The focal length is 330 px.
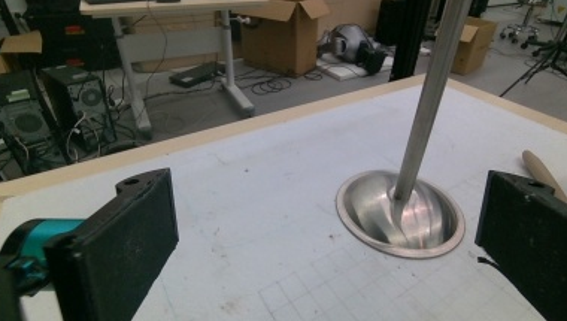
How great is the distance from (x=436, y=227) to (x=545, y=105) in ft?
7.77

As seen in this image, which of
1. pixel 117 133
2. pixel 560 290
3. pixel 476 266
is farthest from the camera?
pixel 117 133

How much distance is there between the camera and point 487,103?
0.63 metres

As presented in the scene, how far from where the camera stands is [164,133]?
5.828 ft

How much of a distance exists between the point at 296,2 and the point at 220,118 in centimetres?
93.5

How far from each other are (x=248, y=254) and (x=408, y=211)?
0.19 metres

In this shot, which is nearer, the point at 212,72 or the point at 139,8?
the point at 139,8

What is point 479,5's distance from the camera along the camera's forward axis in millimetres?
3309

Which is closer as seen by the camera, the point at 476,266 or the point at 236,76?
the point at 476,266

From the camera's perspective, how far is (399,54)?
156.1 cm

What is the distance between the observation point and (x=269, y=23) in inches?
89.72

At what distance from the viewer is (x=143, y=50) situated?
184.7 centimetres

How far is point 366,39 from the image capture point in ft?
8.20

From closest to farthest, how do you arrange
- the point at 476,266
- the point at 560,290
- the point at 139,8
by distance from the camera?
1. the point at 560,290
2. the point at 476,266
3. the point at 139,8

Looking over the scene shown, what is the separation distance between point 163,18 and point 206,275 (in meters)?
2.08

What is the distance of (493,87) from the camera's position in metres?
2.32

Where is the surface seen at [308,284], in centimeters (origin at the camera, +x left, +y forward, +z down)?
(-2.3, 30.3, 11.7)

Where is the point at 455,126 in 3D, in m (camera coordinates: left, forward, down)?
(-0.301, 0.555, -0.060)

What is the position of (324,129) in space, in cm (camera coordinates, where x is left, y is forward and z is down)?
(-6.9, 54.2, -5.2)

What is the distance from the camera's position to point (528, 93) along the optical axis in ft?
7.36

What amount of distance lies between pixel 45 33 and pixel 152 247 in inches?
113.01

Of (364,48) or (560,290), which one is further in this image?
(364,48)

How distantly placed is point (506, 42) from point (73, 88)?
12.565 feet
